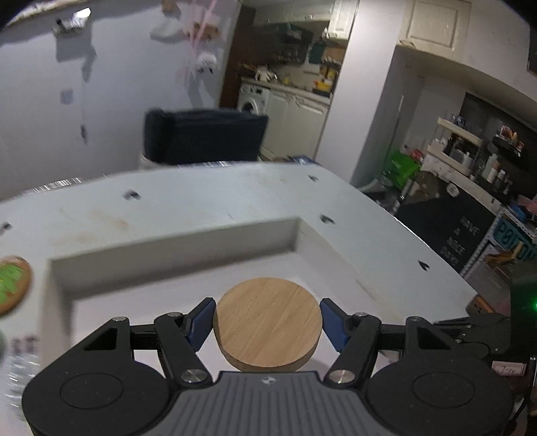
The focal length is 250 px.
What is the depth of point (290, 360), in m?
0.106
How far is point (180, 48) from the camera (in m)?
0.722
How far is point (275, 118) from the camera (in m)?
2.288
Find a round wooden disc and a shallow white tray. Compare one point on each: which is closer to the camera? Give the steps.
Round wooden disc: at (269, 325), depth ≈ 12.1 cm
Shallow white tray: at (175, 241), depth ≈ 25.5 cm
Depths: 12.1 < 25.5
Answer: round wooden disc
